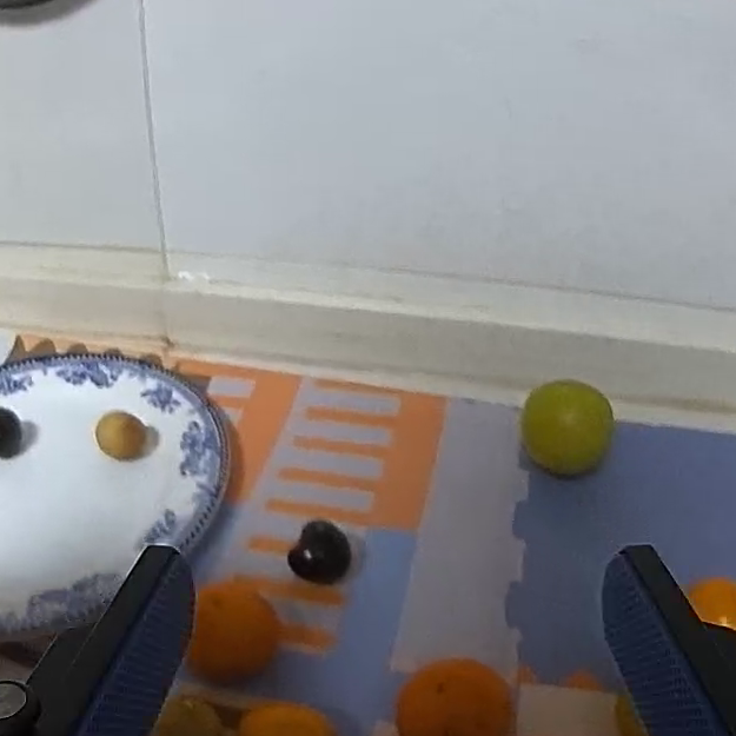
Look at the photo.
If the two were slid sideways, each keeping its distance from the camera, until they overlapped in the picture, which of the small orange fruit at column 456, row 703 or the green fruit at column 567, row 422 would be on top?
Answer:
the small orange fruit
If image x increased to the left instead, would the x of the small orange fruit at column 456, row 703 minus the x of the green fruit at column 567, row 422 be positive or negative?
Answer:
positive
Wedging a spacer between the dark round fruit at column 325, row 549 and the green fruit at column 567, row 422, should it be placed just right or left of the green fruit at column 567, row 422 in the image?
Answer:
left
In a copy of this image mirrored top-to-bottom, is the dark round fruit at column 325, row 549 to the left or right of the small orange fruit at column 456, row 703?
Answer:
left
